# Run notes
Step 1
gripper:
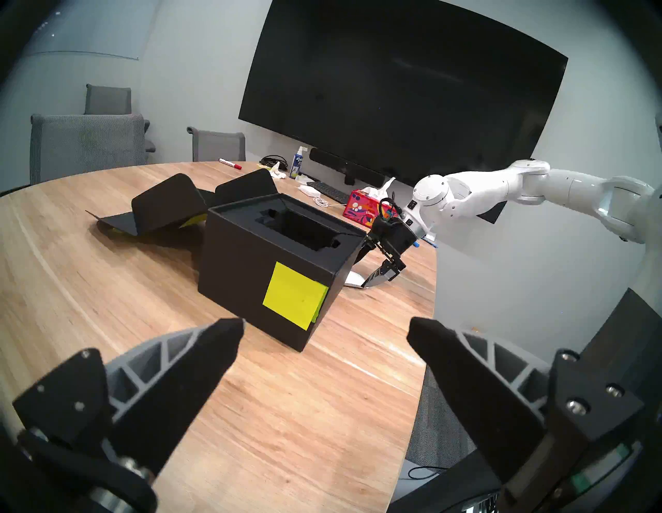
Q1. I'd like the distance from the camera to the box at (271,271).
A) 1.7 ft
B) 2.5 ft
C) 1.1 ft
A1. C

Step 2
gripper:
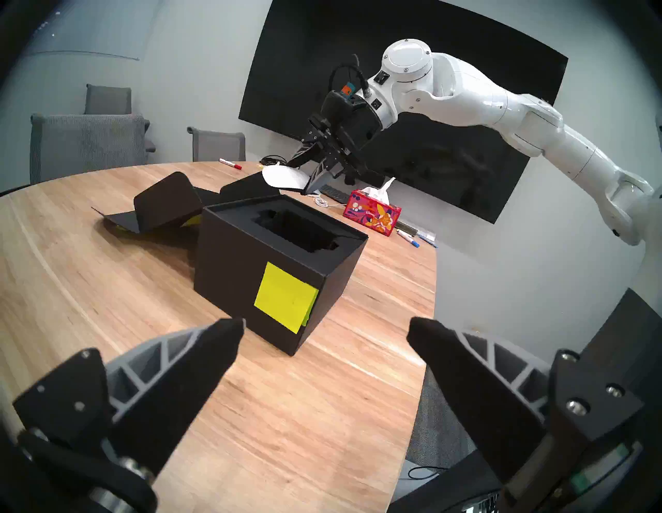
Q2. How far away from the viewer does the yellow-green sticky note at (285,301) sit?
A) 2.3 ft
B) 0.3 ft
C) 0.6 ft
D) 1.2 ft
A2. D

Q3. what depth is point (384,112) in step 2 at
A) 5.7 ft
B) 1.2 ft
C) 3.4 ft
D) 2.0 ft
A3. B

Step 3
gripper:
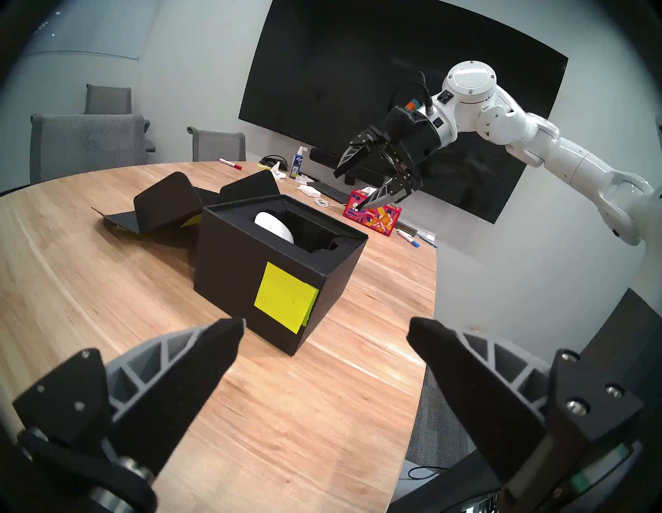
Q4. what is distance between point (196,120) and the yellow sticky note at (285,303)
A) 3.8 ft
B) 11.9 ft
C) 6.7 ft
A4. C

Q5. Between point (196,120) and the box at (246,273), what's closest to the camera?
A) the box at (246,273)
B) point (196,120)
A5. A

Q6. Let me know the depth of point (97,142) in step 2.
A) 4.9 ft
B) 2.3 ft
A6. B

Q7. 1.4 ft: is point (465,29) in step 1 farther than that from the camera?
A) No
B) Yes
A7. B

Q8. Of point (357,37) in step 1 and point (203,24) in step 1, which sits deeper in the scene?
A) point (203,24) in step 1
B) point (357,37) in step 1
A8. A

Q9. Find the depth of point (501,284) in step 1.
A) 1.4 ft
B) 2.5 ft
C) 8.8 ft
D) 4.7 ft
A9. D

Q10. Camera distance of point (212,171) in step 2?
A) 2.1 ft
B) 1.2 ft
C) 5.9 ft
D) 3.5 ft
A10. D

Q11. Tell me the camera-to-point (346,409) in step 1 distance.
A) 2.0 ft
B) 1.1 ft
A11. B

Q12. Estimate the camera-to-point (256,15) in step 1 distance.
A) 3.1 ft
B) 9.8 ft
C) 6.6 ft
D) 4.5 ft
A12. D

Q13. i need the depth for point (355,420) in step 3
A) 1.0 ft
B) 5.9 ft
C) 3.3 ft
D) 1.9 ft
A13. A

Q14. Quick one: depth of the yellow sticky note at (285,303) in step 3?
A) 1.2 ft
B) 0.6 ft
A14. A

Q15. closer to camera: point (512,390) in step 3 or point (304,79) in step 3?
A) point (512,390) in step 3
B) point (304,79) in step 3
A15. A

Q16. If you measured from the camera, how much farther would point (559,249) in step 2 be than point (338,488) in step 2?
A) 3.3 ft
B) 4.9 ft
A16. A

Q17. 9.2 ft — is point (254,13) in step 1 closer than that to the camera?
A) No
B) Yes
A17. B

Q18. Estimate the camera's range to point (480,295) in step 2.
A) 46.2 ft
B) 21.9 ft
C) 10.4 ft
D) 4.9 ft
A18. D

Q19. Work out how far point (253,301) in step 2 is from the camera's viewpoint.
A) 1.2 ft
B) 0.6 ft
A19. A

